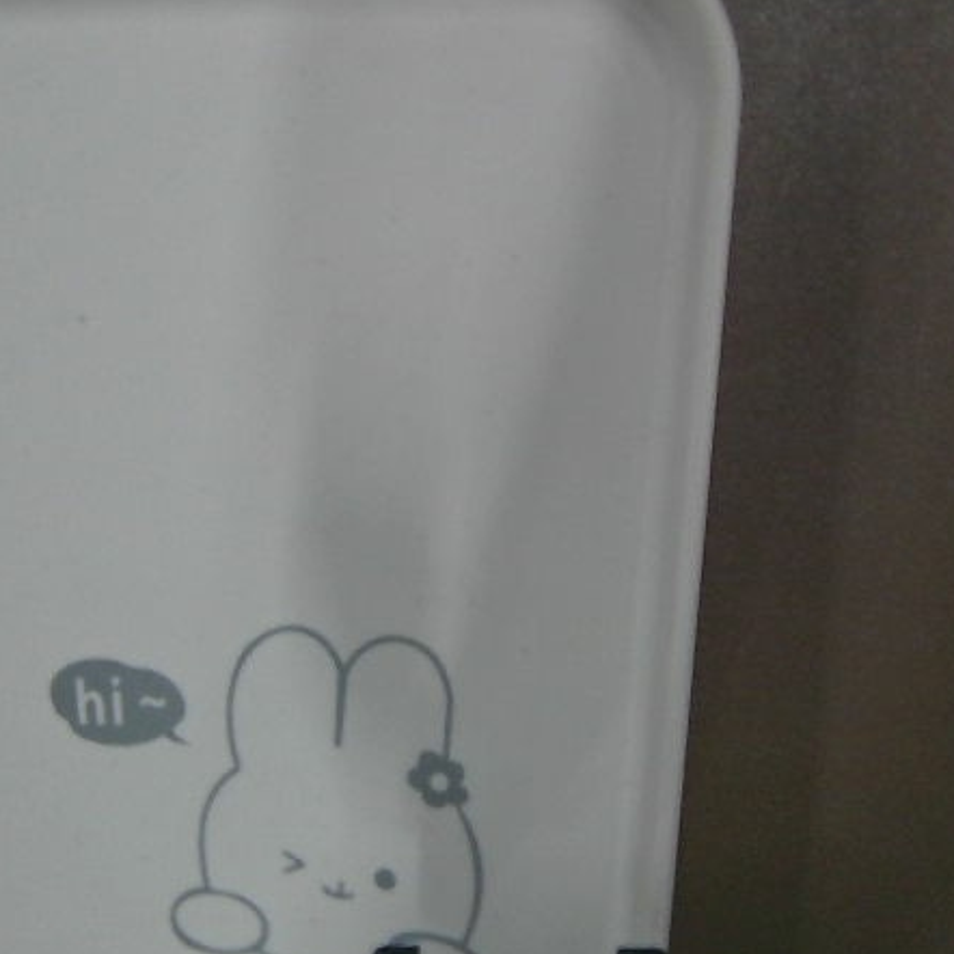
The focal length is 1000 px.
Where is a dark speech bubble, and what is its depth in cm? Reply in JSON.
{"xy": [115, 704], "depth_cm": 19.0}
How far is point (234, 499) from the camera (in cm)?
18.3
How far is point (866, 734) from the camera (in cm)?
15.6
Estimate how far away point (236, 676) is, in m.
0.183
